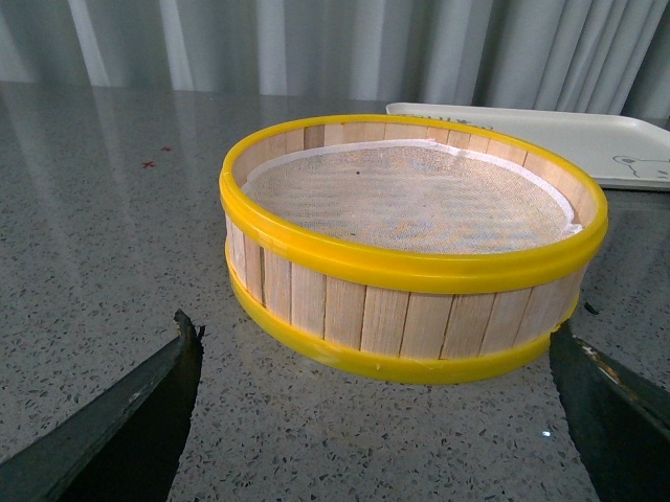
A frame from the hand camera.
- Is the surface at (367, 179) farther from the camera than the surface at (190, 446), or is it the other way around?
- the surface at (367, 179)
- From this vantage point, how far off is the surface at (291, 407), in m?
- around 0.181 m
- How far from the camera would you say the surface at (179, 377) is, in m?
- around 0.086 m
